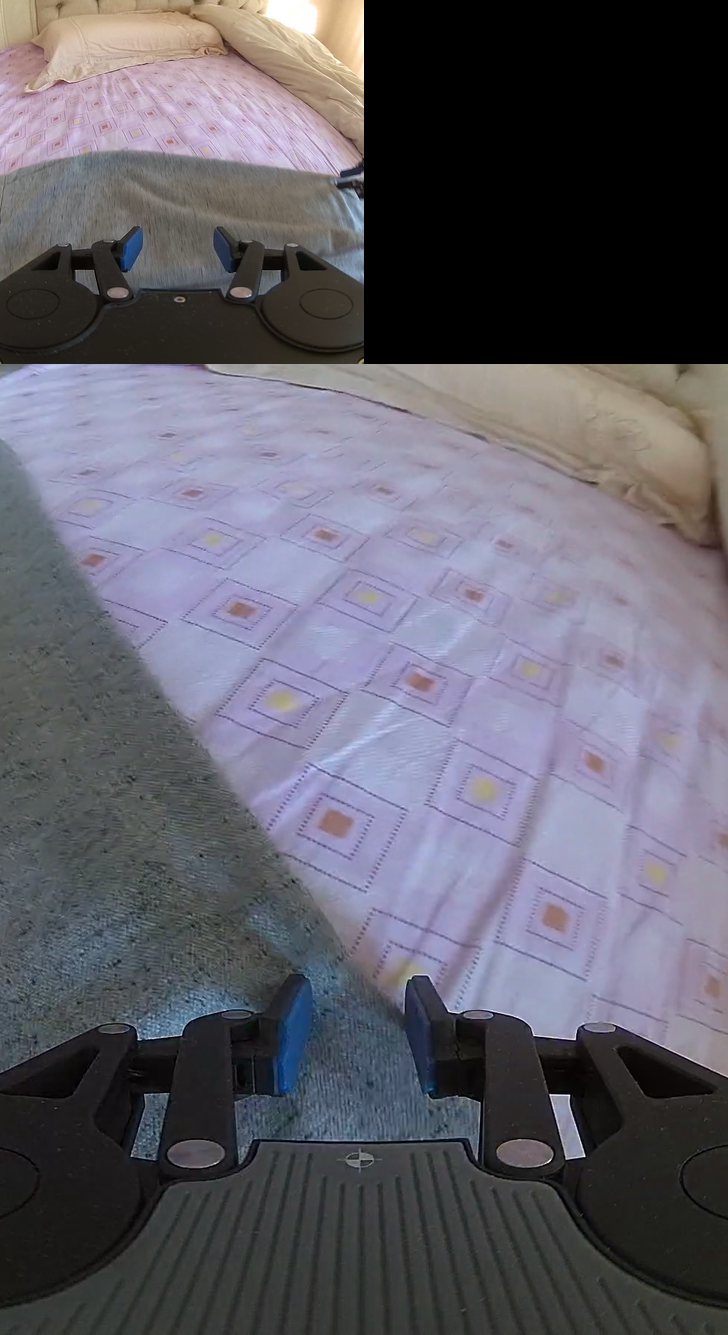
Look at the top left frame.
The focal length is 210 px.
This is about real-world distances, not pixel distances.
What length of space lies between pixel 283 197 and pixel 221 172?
0.10 m

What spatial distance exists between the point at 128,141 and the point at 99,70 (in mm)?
285

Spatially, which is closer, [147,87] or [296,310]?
[296,310]

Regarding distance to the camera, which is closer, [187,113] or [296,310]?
[296,310]

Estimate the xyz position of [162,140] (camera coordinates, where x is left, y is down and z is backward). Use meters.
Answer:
(0.028, -0.062, -0.301)

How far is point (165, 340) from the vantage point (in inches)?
1.62

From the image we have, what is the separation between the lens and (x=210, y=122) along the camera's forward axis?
345 mm

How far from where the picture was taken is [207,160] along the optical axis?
27.3 cm

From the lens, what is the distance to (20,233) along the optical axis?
17.4cm

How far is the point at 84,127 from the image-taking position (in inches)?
11.77

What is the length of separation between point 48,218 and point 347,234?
38.2 centimetres

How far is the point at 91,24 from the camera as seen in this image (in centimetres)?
39.4

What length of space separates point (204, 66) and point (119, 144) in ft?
1.24

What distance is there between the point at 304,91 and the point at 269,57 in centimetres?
15.2

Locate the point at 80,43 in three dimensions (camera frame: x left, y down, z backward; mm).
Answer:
(245, -334, -371)

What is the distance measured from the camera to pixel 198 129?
328 millimetres

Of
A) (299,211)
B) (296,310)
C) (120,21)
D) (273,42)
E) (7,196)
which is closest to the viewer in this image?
(296,310)

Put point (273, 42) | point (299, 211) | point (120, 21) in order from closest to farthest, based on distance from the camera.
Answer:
point (299, 211) < point (120, 21) < point (273, 42)

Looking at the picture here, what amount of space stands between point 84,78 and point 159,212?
1.286 feet

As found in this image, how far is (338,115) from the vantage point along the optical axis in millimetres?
437

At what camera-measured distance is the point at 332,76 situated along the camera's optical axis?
0.56 metres

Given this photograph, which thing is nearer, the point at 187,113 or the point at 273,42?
the point at 187,113

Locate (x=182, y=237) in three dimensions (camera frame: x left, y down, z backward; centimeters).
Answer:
(0.0, 5.4, -19.7)
